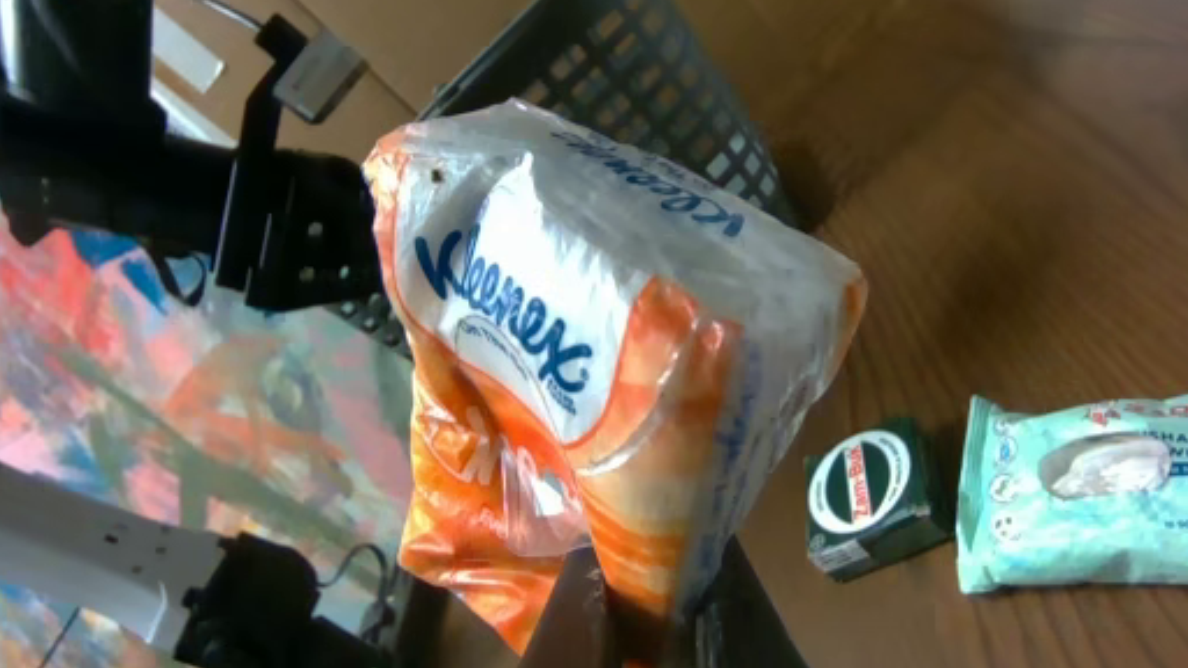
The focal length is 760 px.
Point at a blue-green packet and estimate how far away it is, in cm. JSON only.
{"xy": [1177, 490], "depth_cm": 24.3}
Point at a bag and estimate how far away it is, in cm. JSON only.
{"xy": [629, 316], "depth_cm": 7.8}
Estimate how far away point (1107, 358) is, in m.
0.334
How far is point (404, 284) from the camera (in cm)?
9.8
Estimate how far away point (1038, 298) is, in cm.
38.9
